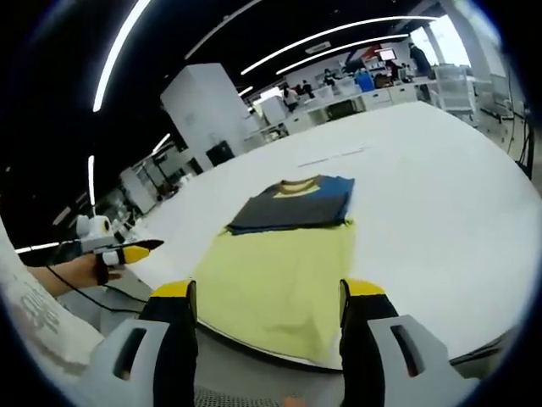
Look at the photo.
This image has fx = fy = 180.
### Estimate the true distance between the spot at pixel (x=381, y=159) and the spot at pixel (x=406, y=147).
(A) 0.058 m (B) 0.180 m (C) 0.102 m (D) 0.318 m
(C)

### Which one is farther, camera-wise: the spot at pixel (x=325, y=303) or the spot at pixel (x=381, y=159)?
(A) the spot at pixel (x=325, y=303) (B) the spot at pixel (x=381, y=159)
(B)

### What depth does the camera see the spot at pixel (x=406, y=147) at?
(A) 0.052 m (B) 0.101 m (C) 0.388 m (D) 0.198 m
(C)

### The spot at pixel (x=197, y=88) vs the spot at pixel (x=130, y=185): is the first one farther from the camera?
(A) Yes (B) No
(B)

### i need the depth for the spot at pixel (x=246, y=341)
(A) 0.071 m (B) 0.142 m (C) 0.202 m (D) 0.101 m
(C)

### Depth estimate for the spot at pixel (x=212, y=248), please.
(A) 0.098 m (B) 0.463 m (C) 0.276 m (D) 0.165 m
(B)

